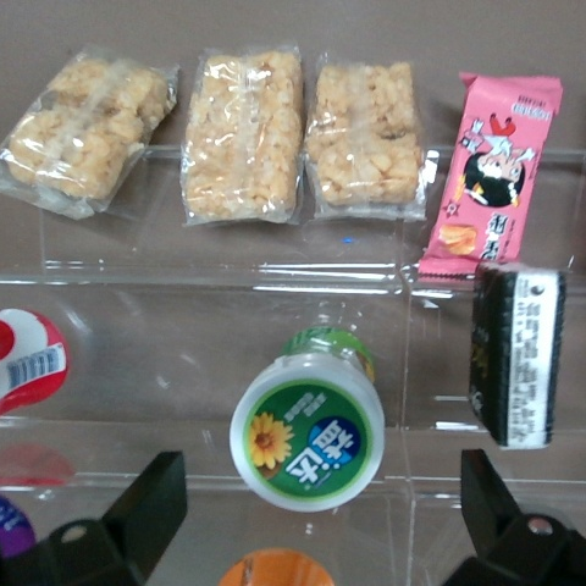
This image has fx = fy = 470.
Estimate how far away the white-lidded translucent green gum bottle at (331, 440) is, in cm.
16.9
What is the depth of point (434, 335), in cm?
32.6
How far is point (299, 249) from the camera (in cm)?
32.2
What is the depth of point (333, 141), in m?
0.278
